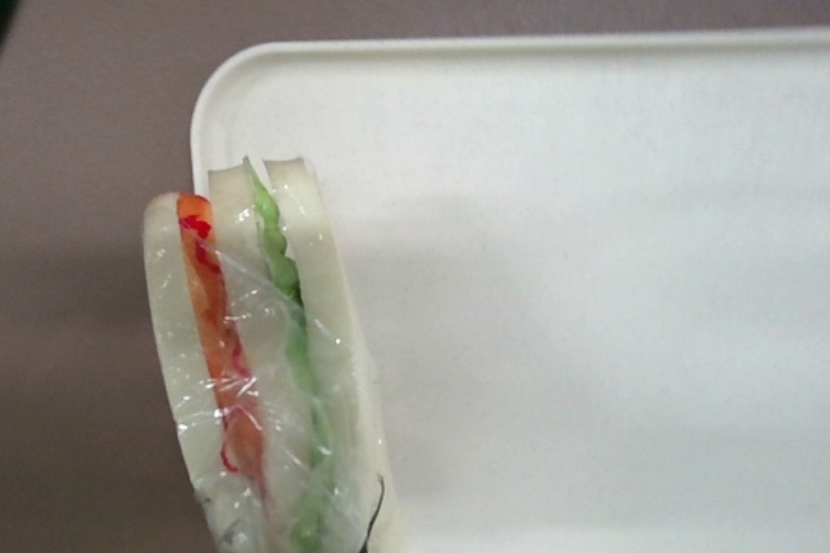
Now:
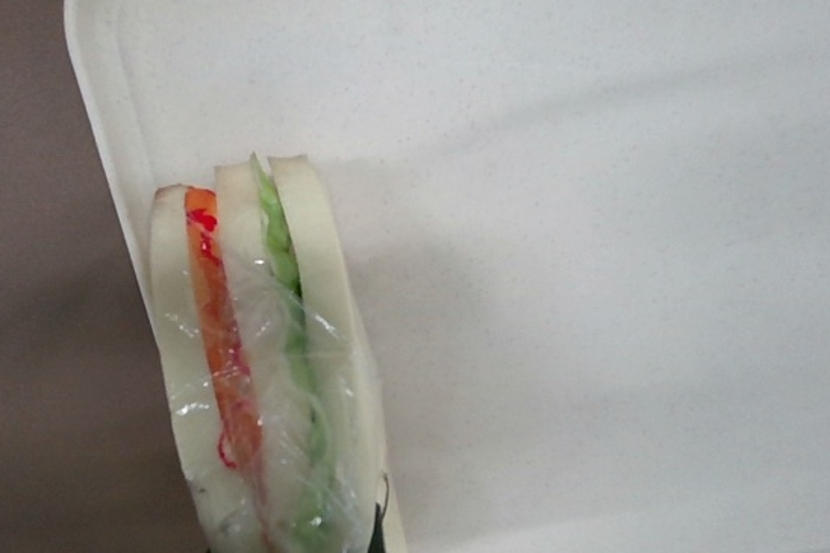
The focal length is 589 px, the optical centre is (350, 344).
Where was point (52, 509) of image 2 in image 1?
[91, 478]
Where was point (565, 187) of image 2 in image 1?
[548, 307]
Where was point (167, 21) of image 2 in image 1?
[270, 129]
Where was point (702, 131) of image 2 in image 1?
[658, 286]
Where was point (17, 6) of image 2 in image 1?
[157, 94]
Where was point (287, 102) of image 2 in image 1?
[349, 204]
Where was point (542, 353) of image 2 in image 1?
[509, 429]
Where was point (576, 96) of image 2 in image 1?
[568, 242]
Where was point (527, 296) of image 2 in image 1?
[505, 383]
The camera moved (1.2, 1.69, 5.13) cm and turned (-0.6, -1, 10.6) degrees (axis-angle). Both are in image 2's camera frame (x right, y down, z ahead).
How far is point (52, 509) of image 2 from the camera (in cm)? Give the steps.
Same point in image 1: (91, 478)
Lens distortion: small
Without the rotation = (91, 478) rotated by (0.6, 1, -10.6) degrees = (132, 515)
Shift in x = 132 − 52 = 80 px
Pixels from centre = 132 − 350 = -218 px
Depth = (focal length × move right − pixels from centre × move ahead) / shift = (589 × 1.2 − (-218) × 5.13) / 80 = (706.8 − (-1118.34)) / 80 = 1825.14 / 80 = 22.8 cm
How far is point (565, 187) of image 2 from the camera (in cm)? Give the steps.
Same point in image 1: (548, 307)
Lens distortion: small
Without the rotation = (548, 307) rotated by (0.6, 1, -10.6) degrees = (549, 264)
Shift in y = 264 − 187 = 77 px
Pixels from centre = 264 − 344 = -80 px
Depth = (focal length × move down − pixels from centre × move ahead) / shift = (589 × 1.69 − (-80) × 5.13) / 77 = (995.41 − (-410.4)) / 77 = 1405.81 / 77 = 18.3 cm
